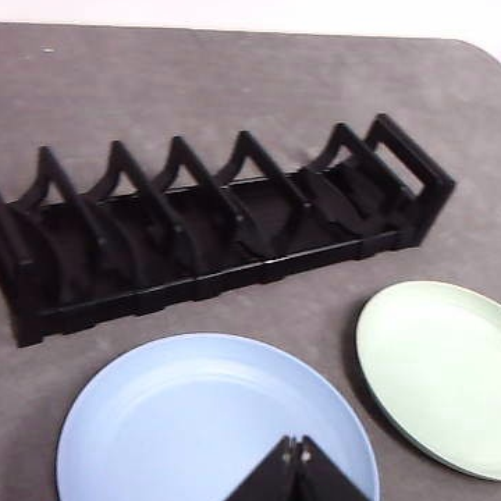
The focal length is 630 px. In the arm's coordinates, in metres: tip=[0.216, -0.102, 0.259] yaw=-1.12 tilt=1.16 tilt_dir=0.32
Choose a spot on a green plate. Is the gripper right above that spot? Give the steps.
Green plate: pixel (469, 376)
Where the gripper would land: below the image
Error right in the image ≈ 0.227 m
Error up in the image ≈ 0.279 m
Image right, in the arm's axes = (cos(yaw), sin(yaw)) = (cos(-1.12), sin(-1.12)) = (0.436, -0.900)
Image up, in the arm's axes = (-sin(yaw), cos(yaw)) = (0.900, 0.436)
Move = error right × image right + error up × image up = 0.227 × (0.436, -0.900) + 0.279 × (0.900, 0.436) = (0.350, -0.083) m
Goal = tip + move = (0.216, -0.102) + (0.350, -0.083) = (0.566, -0.185) m
Distance to move = √(0.350² + (-0.083)²) = 0.360 m
Lined up (within 0.02 m)? 0.360 ≥ 0.02, so no
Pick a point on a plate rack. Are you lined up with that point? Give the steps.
Plate rack: pixel (205, 220)
Where the gripper would land: below the image
Error right in the image ≈ -0.017 m
Error up in the image ≈ 0.363 m
Image right, in the arm's axes = (cos(yaw), sin(yaw)) = (cos(-1.12), sin(-1.12)) = (0.436, -0.900)
Image up, in the arm's axes = (-sin(yaw), cos(yaw)) = (0.900, 0.436)
Move = error right × image right + error up × image up = -0.017 × (0.436, -0.900) + 0.363 × (0.900, 0.436) = (0.319, 0.174) m
Goal = tip + move = (0.216, -0.102) + (0.319, 0.174) = (0.535, 0.072) m
Distance to move = √(0.319² + 0.174²) = 0.363 m
Lined up (within 0.02 m)? 0.363 ≥ 0.02, so no
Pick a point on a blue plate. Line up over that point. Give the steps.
Blue plate: pixel (205, 457)
Where the gripper would land: below the image
Error right in the image ≈ 0.010 m
Error up in the image ≈ 0.159 m
Image right, in the arm's axes = (cos(yaw), sin(yaw)) = (cos(-1.12), sin(-1.12)) = (0.436, -0.900)
Image up, in the arm's axes = (-sin(yaw), cos(yaw)) = (0.900, 0.436)
Move = error right × image right + error up × image up = 0.010 × (0.436, -0.900) + 0.159 × (0.900, 0.436) = (0.147, 0.060) m
Goal = tip + move = (0.216, -0.102) + (0.147, 0.060) = (0.363, -0.042) m
Distance to move = √(0.147² + 0.060²) = 0.159 m
Lined up to begin with (within 0.02 m)? 0.159 ≥ 0.02, so no
